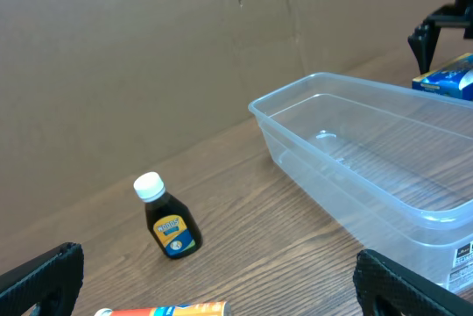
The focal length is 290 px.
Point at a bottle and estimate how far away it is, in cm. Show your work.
Pixel: (173, 228)
Opposite edges: (147, 224), (184, 204)
Apparent span = √((184 − 147)² + (224 − 204)²) = 42 px
Real span ≈ 4.8 cm
Depth = focal length × real span / apparent span = 290 × 4.8 / 42 = 33.1 cm
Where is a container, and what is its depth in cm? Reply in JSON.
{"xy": [385, 147], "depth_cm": 36.8}
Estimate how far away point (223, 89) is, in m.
0.602
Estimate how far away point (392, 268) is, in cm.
7.7
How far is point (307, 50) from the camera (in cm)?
62.2
